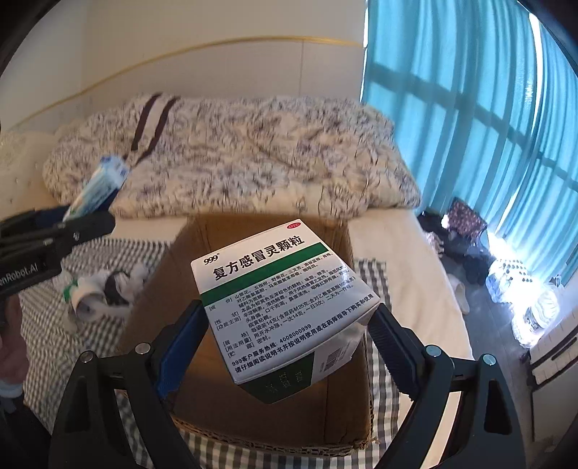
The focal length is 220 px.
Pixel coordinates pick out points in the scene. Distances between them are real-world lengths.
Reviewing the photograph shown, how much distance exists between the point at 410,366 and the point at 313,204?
46.0cm

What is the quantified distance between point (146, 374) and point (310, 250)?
0.097 m

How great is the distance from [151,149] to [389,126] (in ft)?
3.101

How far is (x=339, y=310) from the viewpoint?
0.304 feet

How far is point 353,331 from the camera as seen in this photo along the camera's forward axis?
0.096 m

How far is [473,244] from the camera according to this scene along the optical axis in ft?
4.141

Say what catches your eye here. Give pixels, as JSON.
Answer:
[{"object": "tissue pack", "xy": [98, 188]}]

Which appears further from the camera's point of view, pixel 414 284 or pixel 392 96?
pixel 392 96

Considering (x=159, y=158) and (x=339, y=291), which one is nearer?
(x=339, y=291)

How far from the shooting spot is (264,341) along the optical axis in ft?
0.278

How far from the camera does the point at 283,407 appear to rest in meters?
0.237

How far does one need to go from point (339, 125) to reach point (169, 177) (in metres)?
0.552

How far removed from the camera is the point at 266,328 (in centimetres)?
8.9

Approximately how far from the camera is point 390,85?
3.090 feet

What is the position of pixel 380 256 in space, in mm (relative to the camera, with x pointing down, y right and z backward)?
(30, 197, -447)

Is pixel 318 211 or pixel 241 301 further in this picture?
pixel 318 211

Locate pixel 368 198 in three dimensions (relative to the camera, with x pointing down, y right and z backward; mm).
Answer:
(-104, 188, -497)

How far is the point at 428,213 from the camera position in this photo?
60.27 inches
